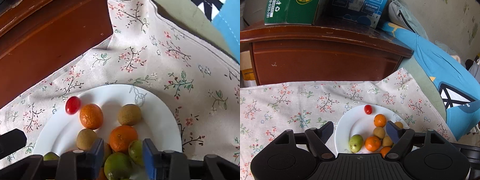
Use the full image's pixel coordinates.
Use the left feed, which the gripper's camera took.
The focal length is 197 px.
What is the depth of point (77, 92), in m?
0.316
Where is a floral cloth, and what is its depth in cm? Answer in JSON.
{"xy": [216, 88], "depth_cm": 19.3}
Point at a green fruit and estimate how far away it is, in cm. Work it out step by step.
Pixel: (118, 166)
Edges: (103, 170), (131, 162)
Apparent size = sqrt((131 - 103)^2 + (170 - 162)^2) = 29 px
Actual size ≈ 3.0 cm
Distance = focal length * actual size / apparent size = 197 * 3.0 / 29 = 20.4 cm
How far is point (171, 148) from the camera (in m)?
0.199
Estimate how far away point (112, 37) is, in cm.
35.6
